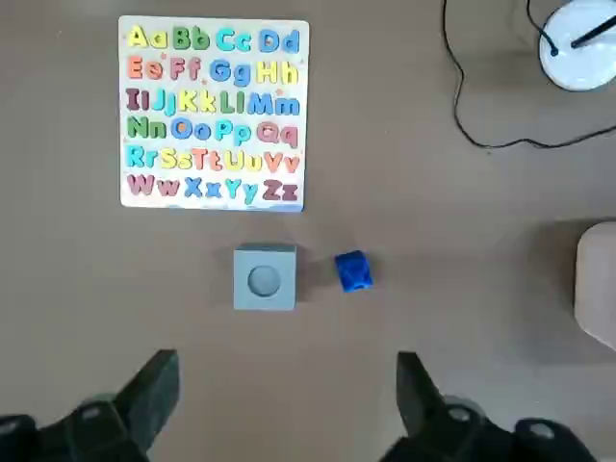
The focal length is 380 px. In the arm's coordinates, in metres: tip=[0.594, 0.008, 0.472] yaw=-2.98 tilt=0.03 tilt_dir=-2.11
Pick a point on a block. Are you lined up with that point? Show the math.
Block: pixel (264, 267)
Spot straight below the gripper: (303, 238)
Error right in the picture ≈ -0.059 m
Error up in the picture ≈ -0.036 m
Picture right, in the arm's axes = (cos(yaw), sin(yaw)) = (cos(-2.98), sin(-2.98)) = (-0.987, -0.161)
Picture up, in the arm's axes = (-sin(yaw), cos(yaw)) = (0.161, -0.987)
Move = error right * picture right + error up * picture up = -0.059 * (-0.987, -0.161) + (-0.036) * (0.161, -0.987) = (0.052, 0.045) m
Goal = tip + move = (0.594, 0.008) + (0.052, 0.045) = (0.646, 0.053) m
Distance to move = sqrt(0.052^2 + 0.045^2) = 0.069 m
Lined up (within 0.02 m)? 0.069 >= 0.02, so no
